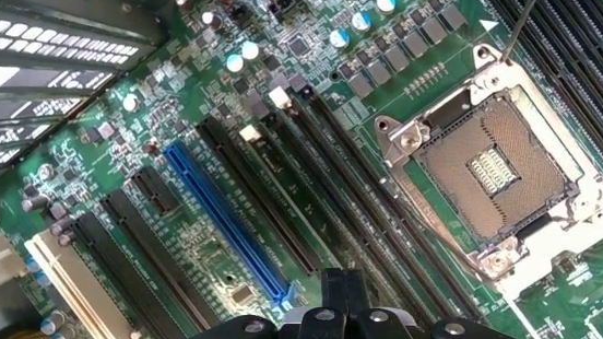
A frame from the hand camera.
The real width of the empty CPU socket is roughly 1.9 inches.
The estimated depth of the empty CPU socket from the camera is 7.9 inches.
